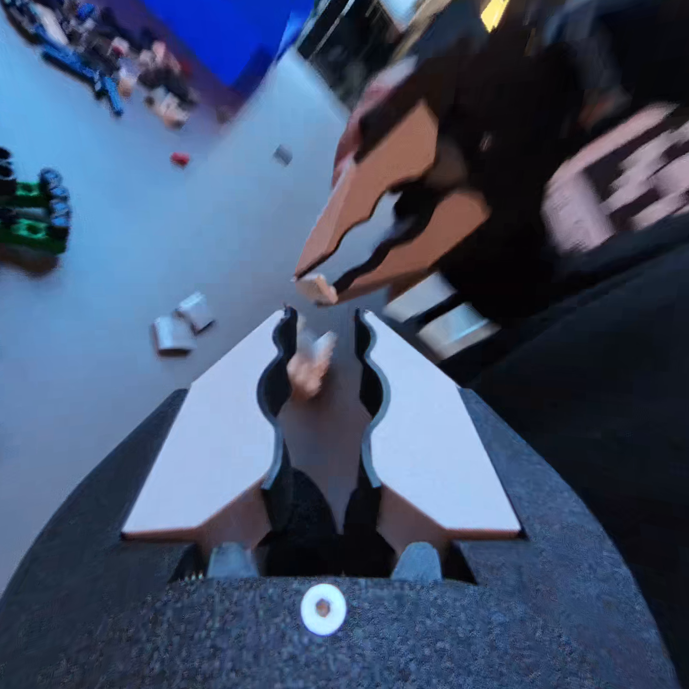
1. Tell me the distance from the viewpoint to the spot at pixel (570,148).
0.19 m
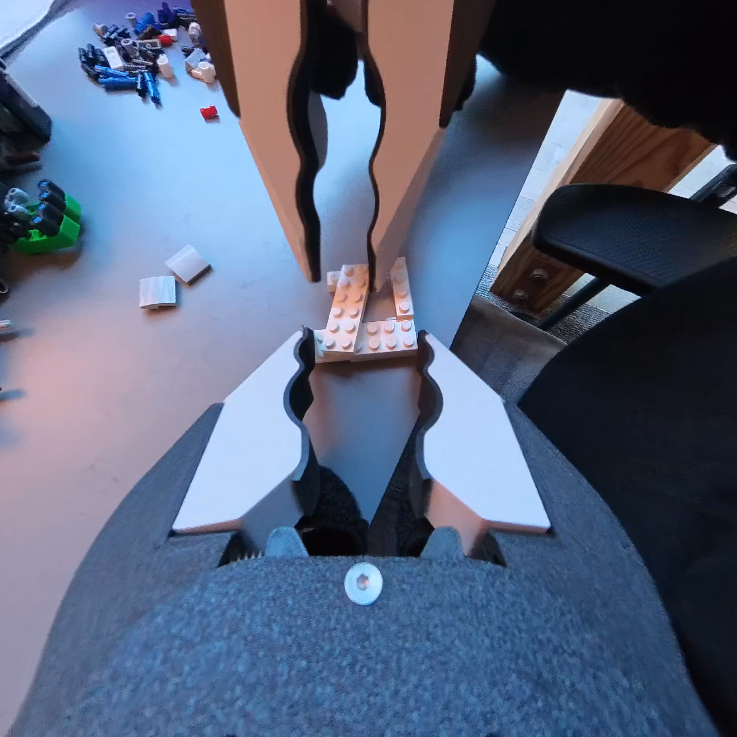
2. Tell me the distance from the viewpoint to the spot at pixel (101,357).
0.15 m
